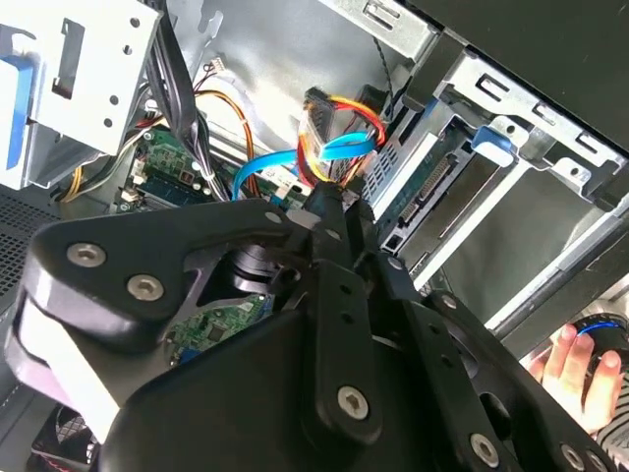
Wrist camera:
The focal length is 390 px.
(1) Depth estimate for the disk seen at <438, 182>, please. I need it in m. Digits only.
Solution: 0.174
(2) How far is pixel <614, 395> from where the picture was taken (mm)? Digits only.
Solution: 375
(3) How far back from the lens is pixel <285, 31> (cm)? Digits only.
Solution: 28.1
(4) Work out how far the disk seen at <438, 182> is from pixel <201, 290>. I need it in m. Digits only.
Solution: 0.119
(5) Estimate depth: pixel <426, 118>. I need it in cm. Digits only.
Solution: 18.8
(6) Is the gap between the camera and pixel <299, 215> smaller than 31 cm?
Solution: yes
